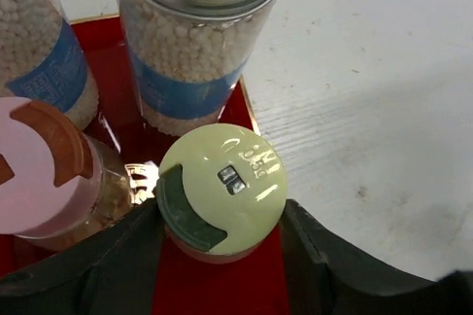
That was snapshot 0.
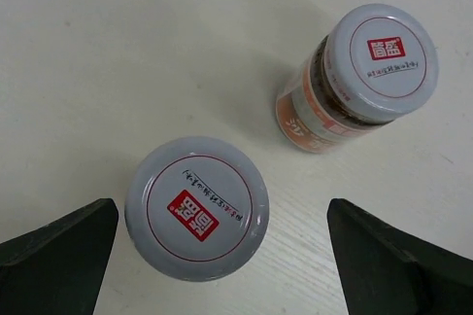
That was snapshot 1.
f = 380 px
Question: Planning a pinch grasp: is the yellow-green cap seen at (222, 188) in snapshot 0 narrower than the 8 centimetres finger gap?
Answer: Yes

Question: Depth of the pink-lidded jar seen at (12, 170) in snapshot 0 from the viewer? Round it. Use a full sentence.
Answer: The distance between the lens and the pink-lidded jar seen at (12, 170) in snapshot 0 is 12 centimetres.

